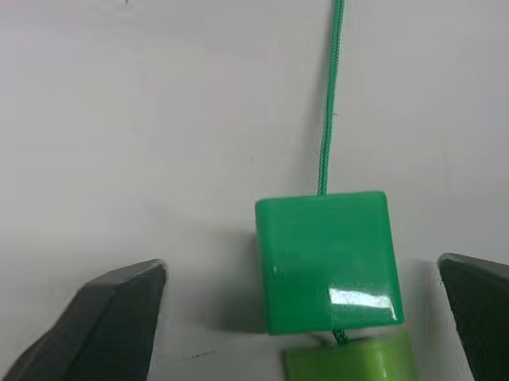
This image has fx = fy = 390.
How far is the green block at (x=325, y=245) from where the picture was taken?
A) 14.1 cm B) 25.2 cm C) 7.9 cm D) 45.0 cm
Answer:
C)
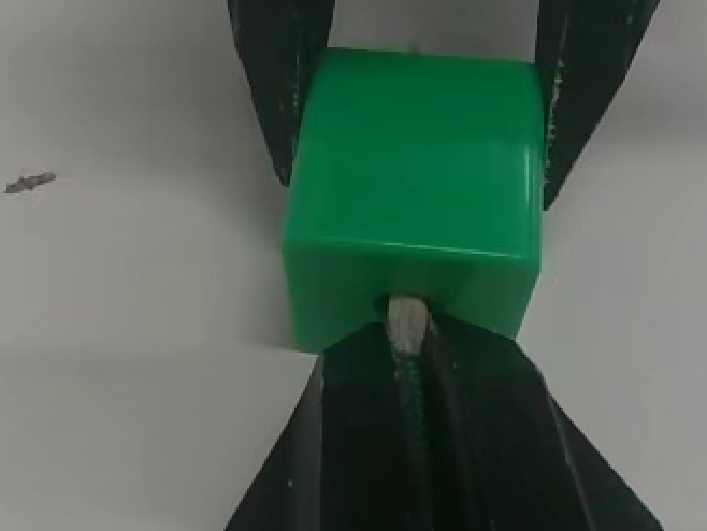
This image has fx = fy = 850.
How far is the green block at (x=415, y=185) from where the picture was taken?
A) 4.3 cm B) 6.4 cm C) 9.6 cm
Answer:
C)
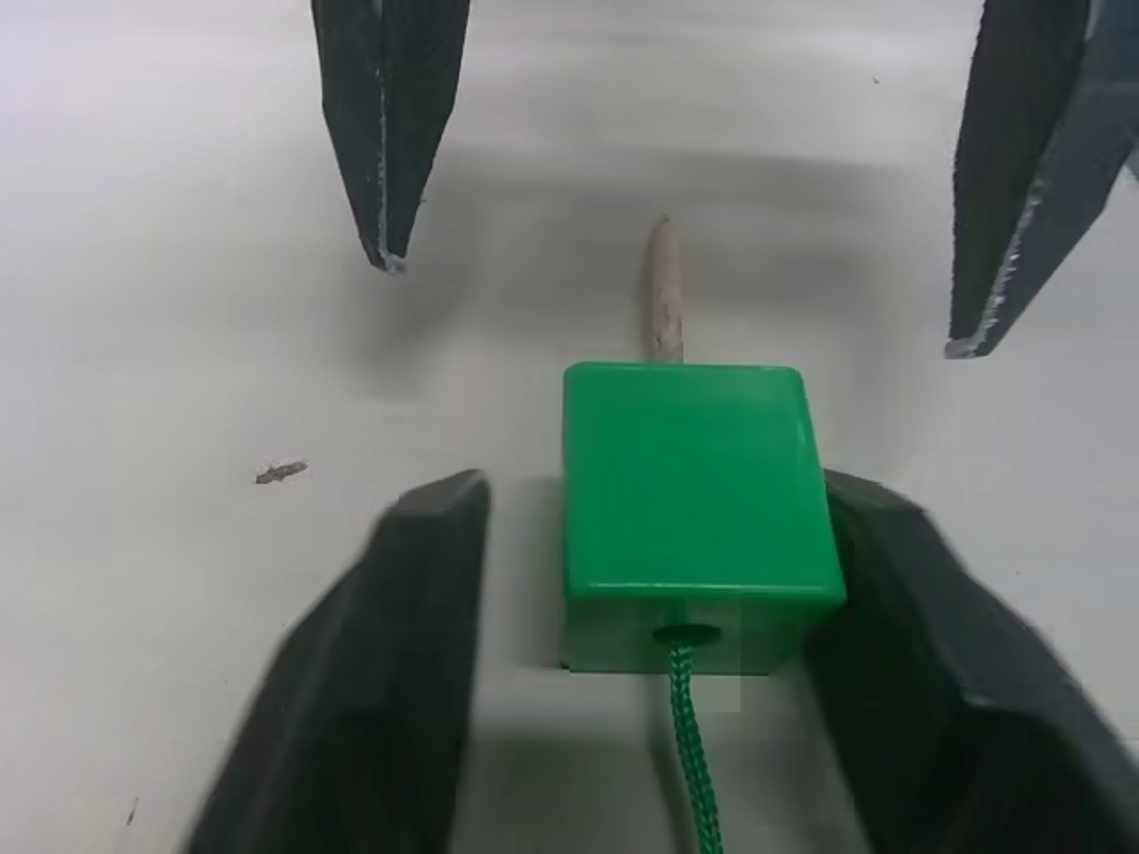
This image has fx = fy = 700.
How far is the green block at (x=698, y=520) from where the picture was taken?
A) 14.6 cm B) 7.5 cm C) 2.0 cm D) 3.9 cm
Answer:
B)
